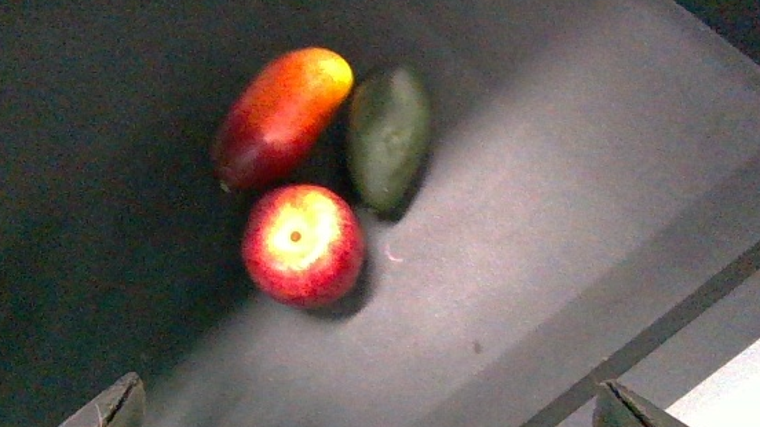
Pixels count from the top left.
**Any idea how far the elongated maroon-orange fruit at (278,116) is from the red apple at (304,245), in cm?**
My estimate is 10.3 cm.

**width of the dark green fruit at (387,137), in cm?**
I'd put it at 5.6 cm.

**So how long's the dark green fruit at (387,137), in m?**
Somewhere around 0.101 m.

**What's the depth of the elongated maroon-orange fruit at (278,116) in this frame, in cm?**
It's about 37.2 cm away.

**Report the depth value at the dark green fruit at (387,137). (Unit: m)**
About 0.356 m.

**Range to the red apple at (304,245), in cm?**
Maybe 32.7 cm.

